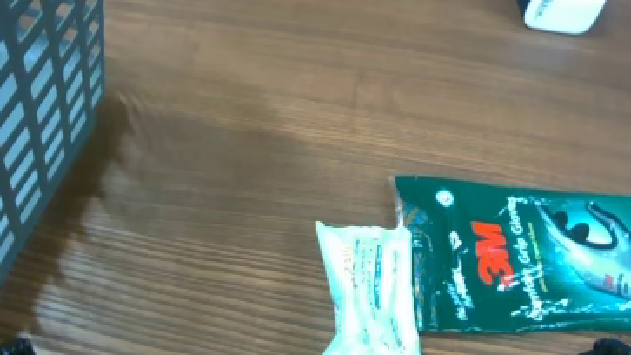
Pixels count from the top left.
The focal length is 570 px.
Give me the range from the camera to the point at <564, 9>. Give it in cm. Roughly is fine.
65 cm.
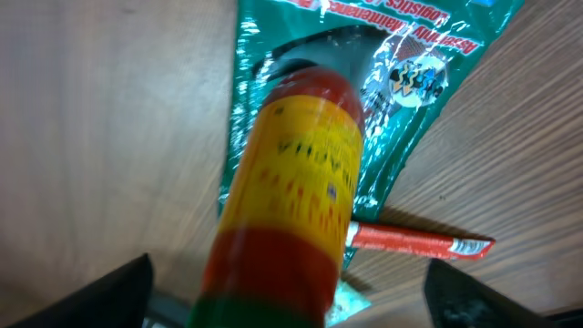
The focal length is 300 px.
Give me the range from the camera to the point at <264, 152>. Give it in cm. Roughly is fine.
10 cm.
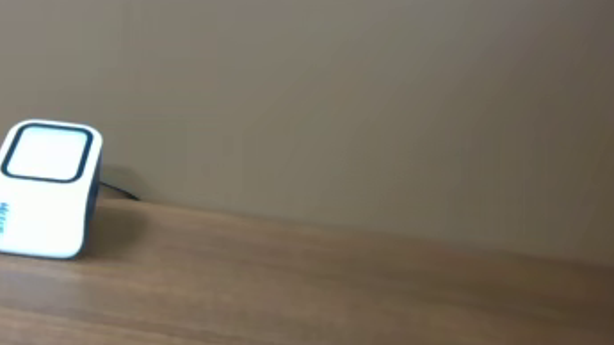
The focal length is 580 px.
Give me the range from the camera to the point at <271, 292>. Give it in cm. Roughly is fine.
49 cm.
